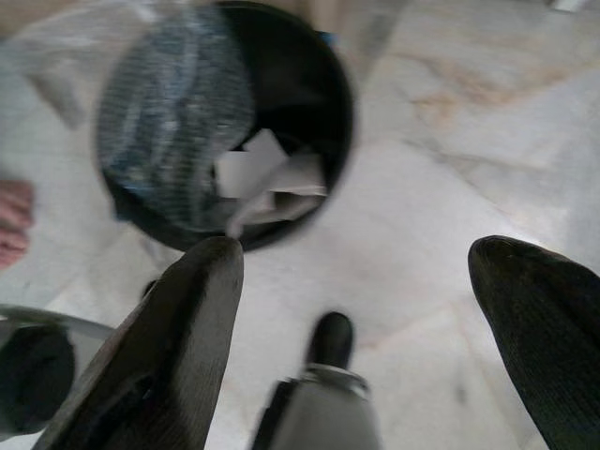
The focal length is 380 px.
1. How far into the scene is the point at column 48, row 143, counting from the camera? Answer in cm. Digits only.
76.4
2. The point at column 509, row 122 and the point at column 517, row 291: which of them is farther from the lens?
point at column 509, row 122
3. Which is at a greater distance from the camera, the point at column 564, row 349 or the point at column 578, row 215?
point at column 578, row 215
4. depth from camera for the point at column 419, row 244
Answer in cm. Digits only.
62.7
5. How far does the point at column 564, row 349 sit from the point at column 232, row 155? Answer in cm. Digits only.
57.9
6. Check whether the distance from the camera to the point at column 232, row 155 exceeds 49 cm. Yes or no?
Yes
